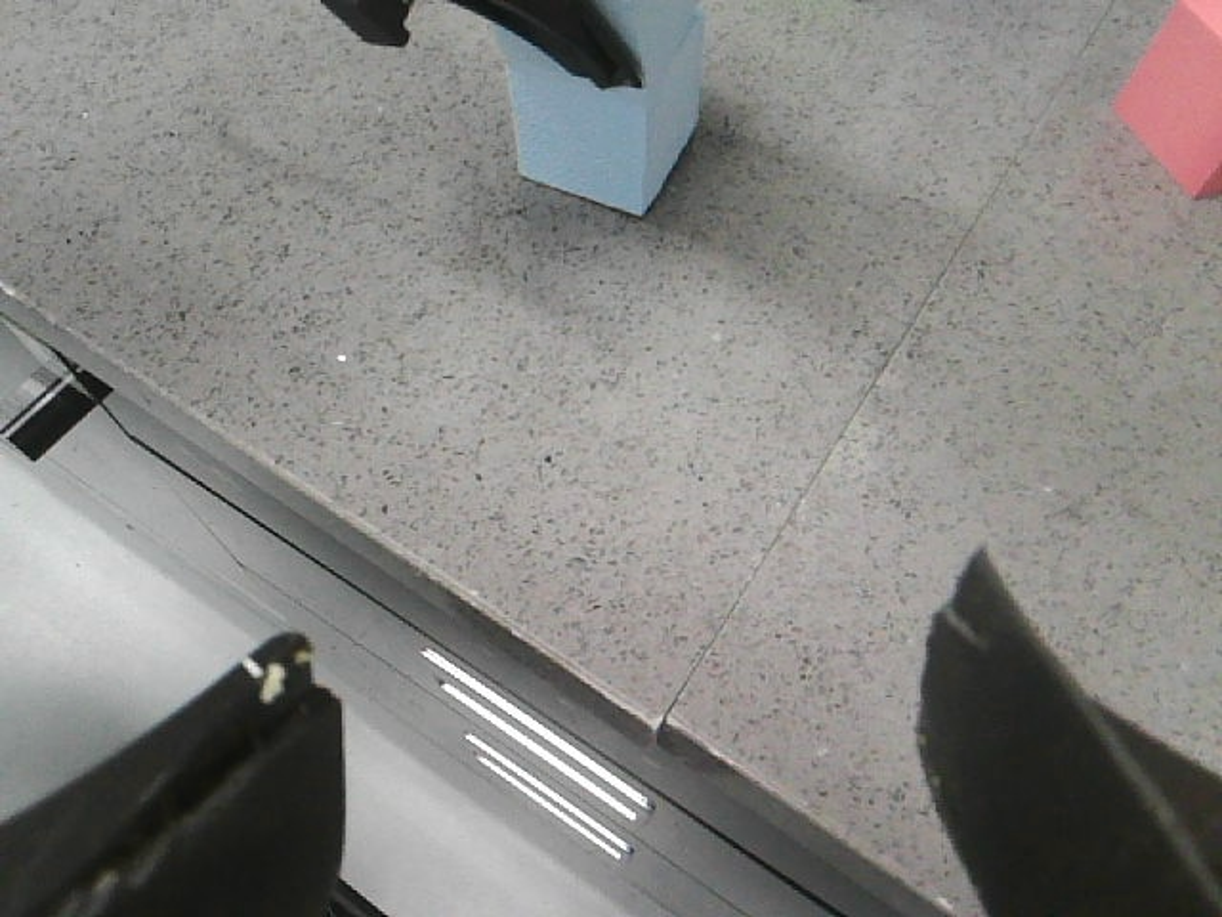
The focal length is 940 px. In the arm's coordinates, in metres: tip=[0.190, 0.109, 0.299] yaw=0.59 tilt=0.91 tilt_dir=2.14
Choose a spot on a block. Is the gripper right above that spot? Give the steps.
Block: pixel (600, 144)
Where the gripper would land: (616, 884)
Gap right in the picture ≈ -0.001 m
Gap up in the picture ≈ 0.261 m
Picture right, in the arm's axes = (cos(yaw), sin(yaw)) = (cos(0.59), sin(0.59)) = (0.831, 0.556)
Picture up, in the arm's axes = (-sin(yaw), cos(yaw)) = (-0.556, 0.831)
Move = gap right · picture right + gap up · picture up = -0.001 · (0.831, 0.556) + 0.261 · (-0.556, 0.831) = (-0.146, 0.216) m
Target = tip + move = (0.190, 0.109) + (-0.146, 0.216) = (0.044, 0.325) m
Distance to move = √((-0.146)² + 0.216²) = 0.261 m
Lined up (within 0.02 m)? 0.261 ≥ 0.02, so no
